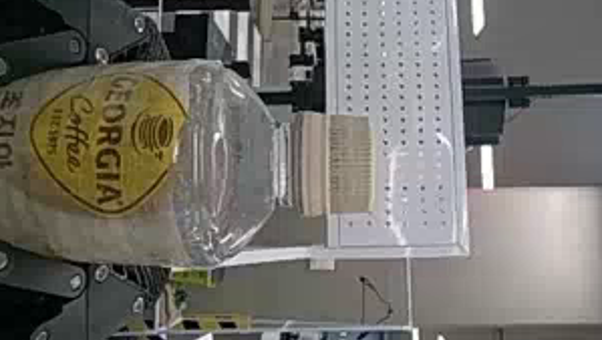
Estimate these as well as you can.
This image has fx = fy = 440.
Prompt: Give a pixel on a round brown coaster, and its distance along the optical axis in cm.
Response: I don't see a round brown coaster.

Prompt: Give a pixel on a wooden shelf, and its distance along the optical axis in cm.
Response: This image doesn't seem to have a wooden shelf in it.

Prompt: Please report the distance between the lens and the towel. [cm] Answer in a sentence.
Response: No towel in view, so I can't say.

Prompt: Is pixel [166, 204] in excess of 6 cm from the lens?
Response: Yes.

Prompt: Tell me the distance from the viewpoint to the yellow emblem. [cm] Answer in a sentence.
Response: The yellow emblem sits 10.1 cm from the camera.

